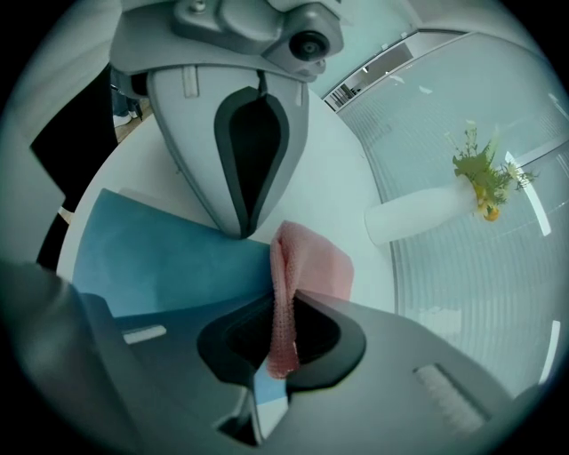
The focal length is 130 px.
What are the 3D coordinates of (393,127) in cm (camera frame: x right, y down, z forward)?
(59.3, -52.9, 52.1)

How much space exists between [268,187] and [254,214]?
2.1 cm

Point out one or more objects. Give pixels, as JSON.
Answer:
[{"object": "notebook", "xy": [150, 257]}, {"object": "cloth", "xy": [311, 262]}]

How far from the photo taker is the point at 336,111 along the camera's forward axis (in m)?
1.013

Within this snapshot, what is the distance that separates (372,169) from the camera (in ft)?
1.906

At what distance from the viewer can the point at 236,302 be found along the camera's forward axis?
0.091 meters

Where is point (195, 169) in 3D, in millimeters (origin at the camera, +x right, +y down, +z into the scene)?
(-42, -25, 53)

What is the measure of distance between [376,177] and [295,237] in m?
0.647

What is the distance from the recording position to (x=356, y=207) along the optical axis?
0.950 ft

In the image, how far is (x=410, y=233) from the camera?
0.772 feet

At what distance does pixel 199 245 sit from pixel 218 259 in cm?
1.7

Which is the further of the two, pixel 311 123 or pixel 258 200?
pixel 311 123

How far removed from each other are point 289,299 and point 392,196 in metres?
0.592

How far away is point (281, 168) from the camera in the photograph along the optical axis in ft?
0.284

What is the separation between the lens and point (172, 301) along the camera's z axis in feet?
0.214

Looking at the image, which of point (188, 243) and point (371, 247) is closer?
point (188, 243)

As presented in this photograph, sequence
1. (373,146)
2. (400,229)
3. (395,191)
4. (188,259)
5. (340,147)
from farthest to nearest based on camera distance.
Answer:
(373,146) → (395,191) → (340,147) → (400,229) → (188,259)

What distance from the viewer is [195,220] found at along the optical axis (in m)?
0.094
